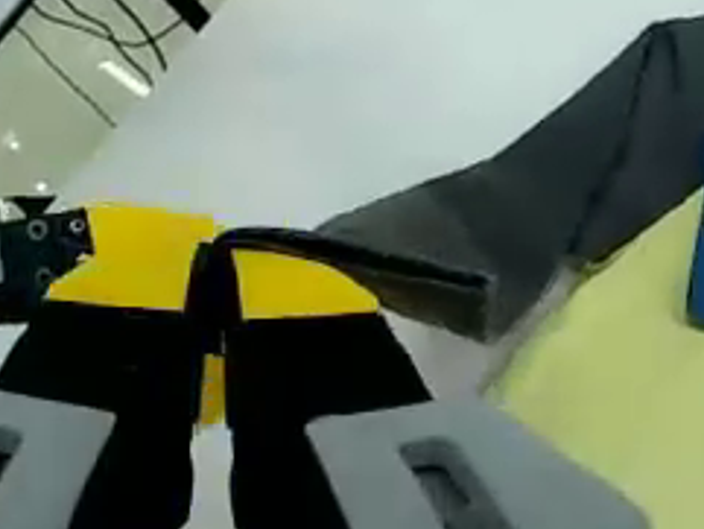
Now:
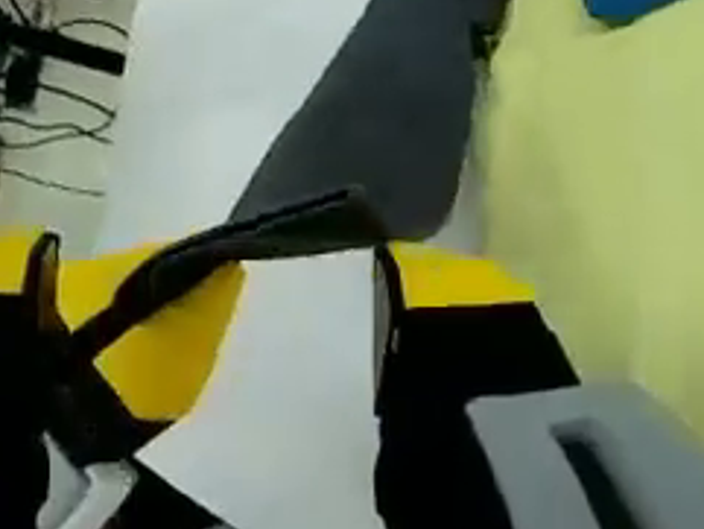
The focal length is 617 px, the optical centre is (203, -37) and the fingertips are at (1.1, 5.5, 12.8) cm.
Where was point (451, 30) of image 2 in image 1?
[558, 224]
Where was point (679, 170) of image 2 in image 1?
[655, 484]
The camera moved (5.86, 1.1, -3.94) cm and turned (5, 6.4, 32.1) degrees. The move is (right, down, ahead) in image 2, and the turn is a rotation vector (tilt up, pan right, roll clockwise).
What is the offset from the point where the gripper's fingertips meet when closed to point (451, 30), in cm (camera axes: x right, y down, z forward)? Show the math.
Match in image 1: (558, 224)
Lens distortion: too large to triangulate
Depth ≈ 25.5 cm
Right of the camera ≈ 10.9 cm
Down from the camera ≈ 3.0 cm
Offset = (right, down, depth) - fingertips = (10.9, 3.0, 25.5) - (1.1, 5.5, 12.8) = (9.8, -2.5, 12.7) cm
Between the fingers? no
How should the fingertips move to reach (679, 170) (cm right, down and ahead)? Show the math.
Match in image 1: (655, 484)
Lens distortion: too large to triangulate
Depth ≈ 16.1 cm
Right of the camera ≈ 16.8 cm
Down from the camera ≈ 7.3 cm
Offset = (right, down, depth) - fingertips = (16.8, 7.3, 16.1) - (1.1, 5.5, 12.8) = (15.7, 1.8, 3.3) cm
Between the fingers? no
